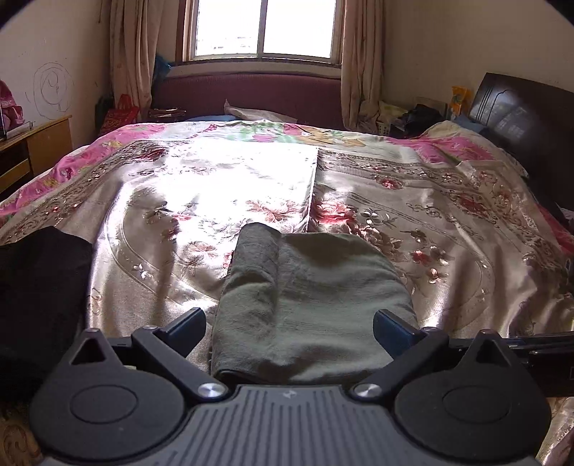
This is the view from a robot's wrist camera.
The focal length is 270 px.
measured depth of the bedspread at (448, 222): 21.7 in
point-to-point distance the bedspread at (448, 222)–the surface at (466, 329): 13.8 in
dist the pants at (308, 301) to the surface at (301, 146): 28.0 in
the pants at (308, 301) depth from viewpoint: 10.0 in
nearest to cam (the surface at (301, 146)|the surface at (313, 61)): The surface at (301, 146)
